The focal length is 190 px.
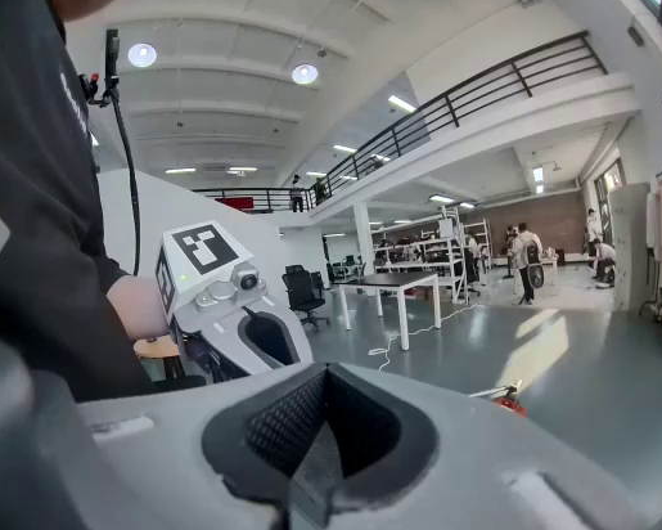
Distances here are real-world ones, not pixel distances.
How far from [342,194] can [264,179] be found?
5.088 meters

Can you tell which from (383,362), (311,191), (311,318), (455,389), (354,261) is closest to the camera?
(455,389)

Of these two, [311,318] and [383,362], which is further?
[311,318]

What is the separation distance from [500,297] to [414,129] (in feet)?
12.191

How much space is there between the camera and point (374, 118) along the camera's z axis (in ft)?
16.787

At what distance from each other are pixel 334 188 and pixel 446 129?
3485mm

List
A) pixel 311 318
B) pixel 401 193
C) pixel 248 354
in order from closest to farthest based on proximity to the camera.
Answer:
pixel 248 354
pixel 311 318
pixel 401 193

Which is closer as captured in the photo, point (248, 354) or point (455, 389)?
point (248, 354)

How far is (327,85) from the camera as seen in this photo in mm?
4226

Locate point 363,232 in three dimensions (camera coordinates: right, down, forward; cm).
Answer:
(74.8, -76.3, 442.6)

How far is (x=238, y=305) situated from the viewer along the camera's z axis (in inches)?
6.81

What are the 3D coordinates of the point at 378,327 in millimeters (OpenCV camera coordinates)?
(673, 882, 2622)

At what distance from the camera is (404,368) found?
1.567 metres

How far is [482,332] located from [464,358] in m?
0.593

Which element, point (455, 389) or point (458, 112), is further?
point (458, 112)

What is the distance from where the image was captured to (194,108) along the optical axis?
12.241 feet

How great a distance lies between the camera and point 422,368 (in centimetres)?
150.5

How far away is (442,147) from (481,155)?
0.591 meters

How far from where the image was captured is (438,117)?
249.7 cm

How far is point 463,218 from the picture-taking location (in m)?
6.016

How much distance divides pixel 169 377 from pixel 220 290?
1.407 meters

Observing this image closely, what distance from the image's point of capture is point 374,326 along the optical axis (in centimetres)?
269.8

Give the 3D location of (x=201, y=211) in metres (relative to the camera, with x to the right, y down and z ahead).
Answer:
(-2.532, -1.044, 3.287)
